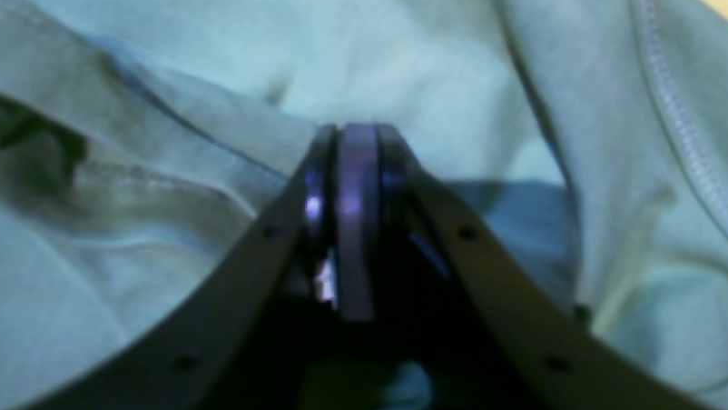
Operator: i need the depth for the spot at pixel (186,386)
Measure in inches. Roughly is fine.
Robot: 2 in
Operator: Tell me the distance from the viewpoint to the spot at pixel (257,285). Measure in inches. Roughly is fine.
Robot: 3 in
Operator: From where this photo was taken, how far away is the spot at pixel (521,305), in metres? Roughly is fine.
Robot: 0.07 m
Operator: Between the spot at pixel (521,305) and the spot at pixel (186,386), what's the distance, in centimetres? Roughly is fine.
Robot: 4 cm
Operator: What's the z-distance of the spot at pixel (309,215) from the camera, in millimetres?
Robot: 91 mm
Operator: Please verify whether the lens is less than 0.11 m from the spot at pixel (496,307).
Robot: Yes
